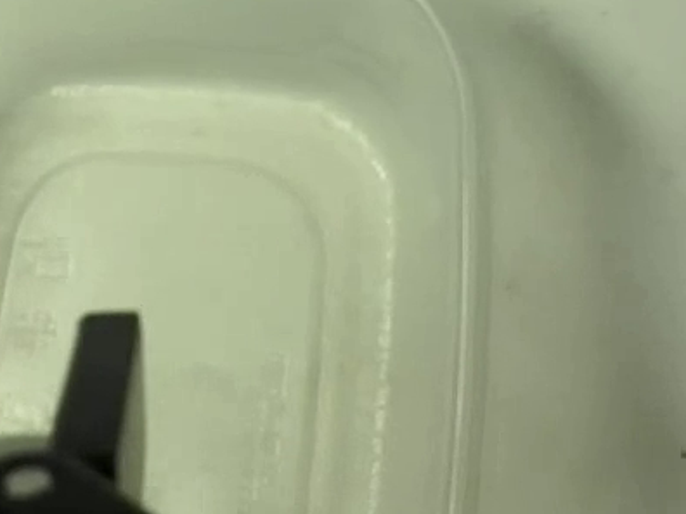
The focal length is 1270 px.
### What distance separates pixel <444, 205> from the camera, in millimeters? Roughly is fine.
Roughly 293 mm.

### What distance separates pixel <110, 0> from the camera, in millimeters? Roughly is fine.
Roughly 305 mm.

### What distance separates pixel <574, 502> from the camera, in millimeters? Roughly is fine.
Roughly 280 mm.

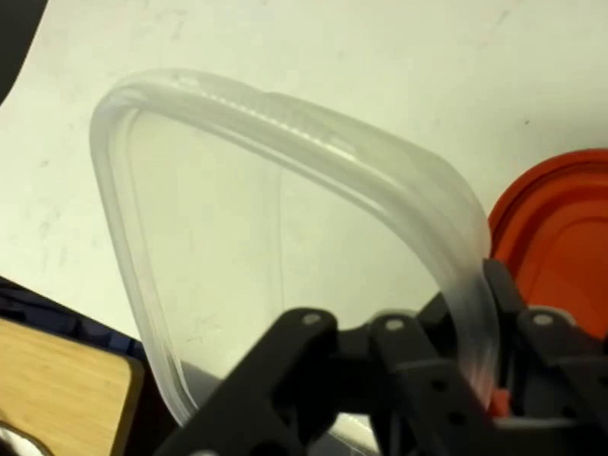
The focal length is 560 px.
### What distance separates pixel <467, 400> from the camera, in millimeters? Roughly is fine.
Roughly 89 mm.

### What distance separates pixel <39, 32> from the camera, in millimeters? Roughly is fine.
Roughly 590 mm.

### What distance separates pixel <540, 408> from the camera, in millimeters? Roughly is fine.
Roughly 108 mm.

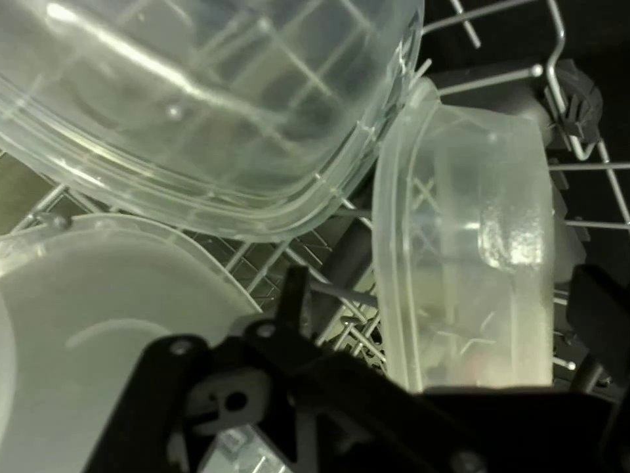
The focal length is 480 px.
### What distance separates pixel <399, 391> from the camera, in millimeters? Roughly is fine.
Roughly 86 mm.

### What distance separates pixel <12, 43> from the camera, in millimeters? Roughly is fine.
Roughly 135 mm.

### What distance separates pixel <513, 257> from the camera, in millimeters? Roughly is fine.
Roughly 167 mm.

